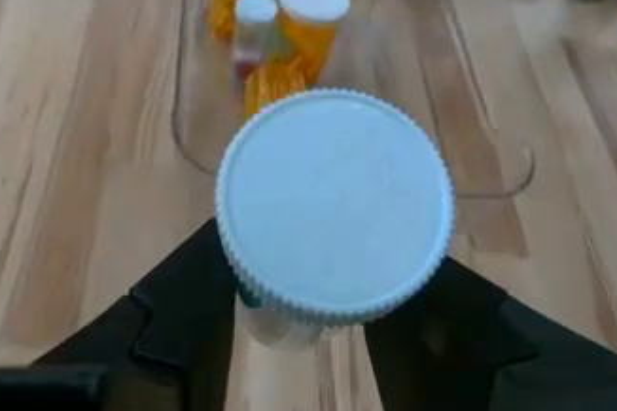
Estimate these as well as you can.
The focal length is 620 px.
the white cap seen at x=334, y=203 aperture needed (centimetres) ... 3
